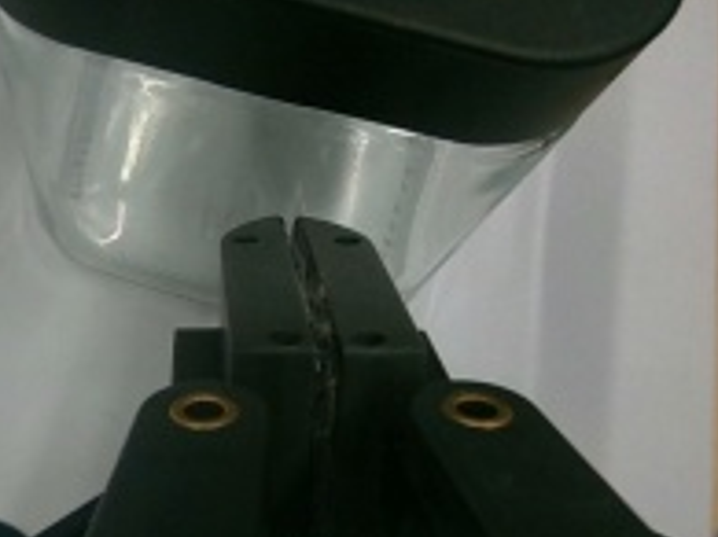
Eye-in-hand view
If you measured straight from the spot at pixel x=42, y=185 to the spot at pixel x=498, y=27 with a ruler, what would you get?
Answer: ~89 mm
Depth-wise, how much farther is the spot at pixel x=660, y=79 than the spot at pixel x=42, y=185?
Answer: ~58 mm
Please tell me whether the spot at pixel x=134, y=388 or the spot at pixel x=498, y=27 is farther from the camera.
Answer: The spot at pixel x=134, y=388
